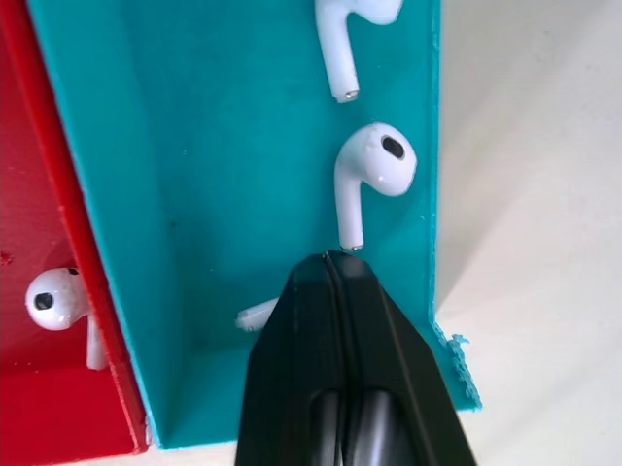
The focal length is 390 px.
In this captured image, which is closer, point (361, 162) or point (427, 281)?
point (361, 162)

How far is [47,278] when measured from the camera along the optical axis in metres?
0.12

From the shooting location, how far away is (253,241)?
0.394 feet

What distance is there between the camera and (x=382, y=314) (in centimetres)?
6.8

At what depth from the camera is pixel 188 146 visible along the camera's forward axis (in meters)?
0.11

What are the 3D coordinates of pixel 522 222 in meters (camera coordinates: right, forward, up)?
(0.073, 0.129, 0.003)

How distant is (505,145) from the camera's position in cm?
11.8

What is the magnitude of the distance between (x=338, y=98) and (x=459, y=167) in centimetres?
4.4

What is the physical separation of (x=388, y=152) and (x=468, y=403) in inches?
3.02

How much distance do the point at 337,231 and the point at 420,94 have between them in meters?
0.05

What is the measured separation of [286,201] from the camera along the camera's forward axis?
0.381 feet

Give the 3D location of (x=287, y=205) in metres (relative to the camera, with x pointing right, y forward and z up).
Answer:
(-0.006, 0.116, 0.008)

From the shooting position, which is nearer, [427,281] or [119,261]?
[119,261]

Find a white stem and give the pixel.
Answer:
(255, 314)

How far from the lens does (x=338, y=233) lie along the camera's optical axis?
119 mm

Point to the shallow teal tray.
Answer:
(213, 146)

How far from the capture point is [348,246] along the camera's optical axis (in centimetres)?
11.4

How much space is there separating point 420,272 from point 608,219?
2.71 inches
